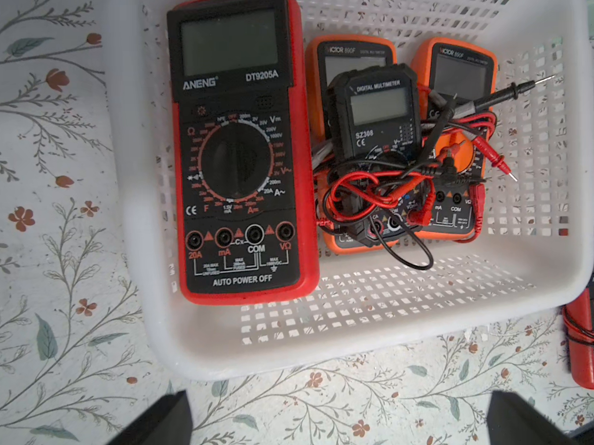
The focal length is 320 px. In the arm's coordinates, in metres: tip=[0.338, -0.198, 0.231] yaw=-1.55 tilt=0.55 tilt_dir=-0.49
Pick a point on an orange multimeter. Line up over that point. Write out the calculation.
Orange multimeter: pixel (454, 66)
Spot straight below the gripper: (269, 286)
Error right in the picture ≈ 0.165 m
Error up in the picture ≈ 0.193 m
Picture right, in the arm's axes = (cos(yaw), sin(yaw)) = (cos(-1.55), sin(-1.55)) = (0.021, -1.000)
Picture up, in the arm's axes = (-sin(yaw), cos(yaw)) = (1.000, 0.021)
Move = error right × picture right + error up × picture up = 0.165 × (0.021, -1.000) + 0.193 × (1.000, 0.021) = (0.196, -0.161) m
New position = tip + move = (0.338, -0.198) + (0.196, -0.161) = (0.534, -0.359) m
Length of the move = √(0.196² + (-0.161)²) = 0.254 m
Lined up before moving (within 0.02 m)? 0.254 ≥ 0.02, so no
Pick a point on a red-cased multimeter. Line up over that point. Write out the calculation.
Red-cased multimeter: pixel (241, 135)
Spot straight below the gripper: (269, 286)
Error right in the picture ≈ -0.026 m
Error up in the picture ≈ 0.105 m
Picture right, in the arm's axes = (cos(yaw), sin(yaw)) = (cos(-1.55), sin(-1.55)) = (0.021, -1.000)
Picture up, in the arm's axes = (-sin(yaw), cos(yaw)) = (1.000, 0.021)
Move = error right × picture right + error up × picture up = -0.026 × (0.021, -1.000) + 0.105 × (1.000, 0.021) = (0.104, 0.028) m
New position = tip + move = (0.338, -0.198) + (0.104, 0.028) = (0.442, -0.170) m
Length of the move = √(0.104² + 0.028²) = 0.108 m
Lined up before moving (within 0.02 m)? 0.108 ≥ 0.02, so no
